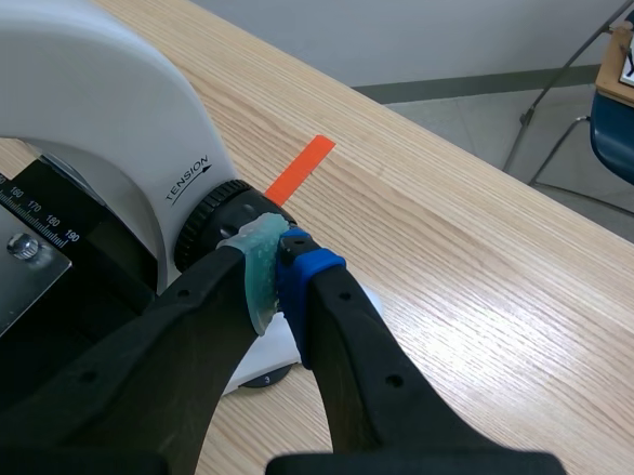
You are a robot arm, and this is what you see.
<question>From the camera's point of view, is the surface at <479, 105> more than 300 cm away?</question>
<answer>No</answer>
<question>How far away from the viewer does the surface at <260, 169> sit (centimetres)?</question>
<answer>37.9 cm.</answer>
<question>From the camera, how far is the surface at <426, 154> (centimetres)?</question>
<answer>The surface at <426, 154> sits about 38.9 cm away.</answer>
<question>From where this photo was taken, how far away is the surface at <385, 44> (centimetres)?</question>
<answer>115.4 cm from the camera.</answer>
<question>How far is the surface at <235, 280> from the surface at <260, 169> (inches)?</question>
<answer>11.3 in</answer>
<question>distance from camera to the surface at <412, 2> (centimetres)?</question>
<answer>The surface at <412, 2> sits about 104.5 cm away.</answer>
